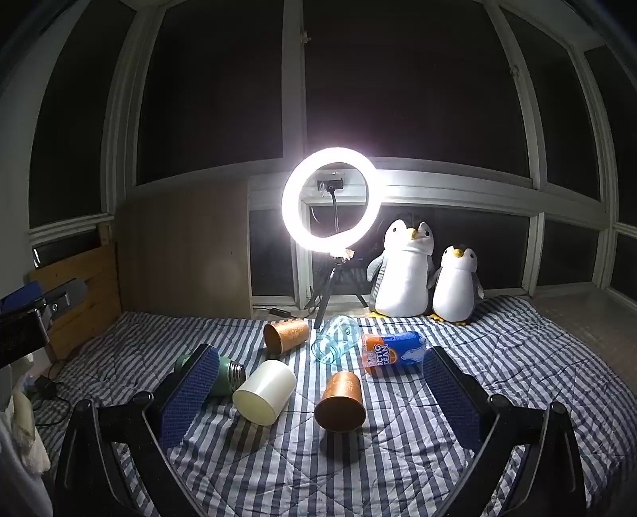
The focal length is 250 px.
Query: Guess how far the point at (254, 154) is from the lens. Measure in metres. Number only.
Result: 0.69
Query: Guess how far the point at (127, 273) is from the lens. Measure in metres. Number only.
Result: 0.72
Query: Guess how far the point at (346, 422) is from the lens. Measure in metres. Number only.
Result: 0.33
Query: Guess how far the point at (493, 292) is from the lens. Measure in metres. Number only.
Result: 0.79
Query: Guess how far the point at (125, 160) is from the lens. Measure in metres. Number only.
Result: 0.67
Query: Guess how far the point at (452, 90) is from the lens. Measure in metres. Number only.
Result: 0.60
